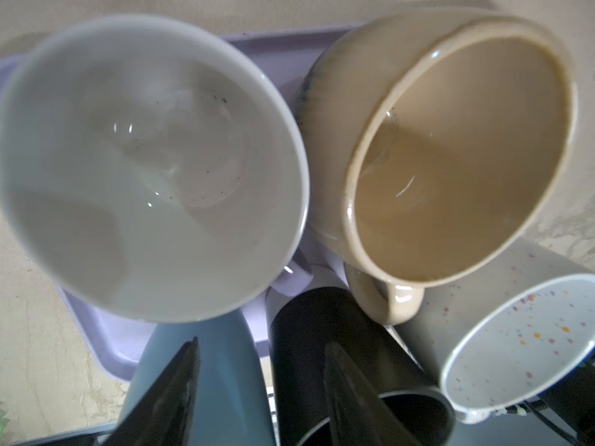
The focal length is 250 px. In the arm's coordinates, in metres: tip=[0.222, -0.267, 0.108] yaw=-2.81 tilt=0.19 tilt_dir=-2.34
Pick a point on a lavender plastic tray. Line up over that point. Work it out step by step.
Lavender plastic tray: pixel (284, 51)
Going straight down, the gripper lands at: (236, 237)
Gap right in the image ~ 0.030 m
Gap up in the image ~ 0.110 m
Image right, in the arm's axes = (cos(yaw), sin(yaw)) = (cos(-2.81), sin(-2.81)) = (-0.946, -0.326)
Image up, in the arm's axes = (-sin(yaw), cos(yaw)) = (0.326, -0.946)
Move = gap right * image right + gap up * image up = 0.030 * (-0.946, -0.326) + 0.110 * (0.326, -0.946) = (0.007, -0.114) m
Goal = tip + move = (0.222, -0.267) + (0.007, -0.114) = (0.229, -0.381) m
Length of the move = sqrt(0.007**2 + (-0.114)**2) = 0.114 m
Lined up to begin with (within 0.02 m)? 0.114 >= 0.02, so no
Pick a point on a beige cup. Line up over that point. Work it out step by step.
Beige cup: pixel (428, 197)
Going straight down, the gripper lands at: (236, 237)
Gap right in the image ~ 0.093 m
Gap up in the image ~ 0.044 m
Image right, in the arm's axes = (cos(yaw), sin(yaw)) = (cos(-2.81), sin(-2.81)) = (-0.946, -0.326)
Image up, in the arm's axes = (-sin(yaw), cos(yaw)) = (0.326, -0.946)
Move = gap right * image right + gap up * image up = 0.093 * (-0.946, -0.326) + 0.044 * (0.326, -0.946) = (-0.074, -0.072) m
Goal = tip + move = (0.222, -0.267) + (-0.074, -0.072) = (0.148, -0.339) m
Length of the move = sqrt((-0.074)**2 + (-0.072)**2) = 0.103 m
Lined up to begin with (within 0.02 m)? 0.103 >= 0.02, so no
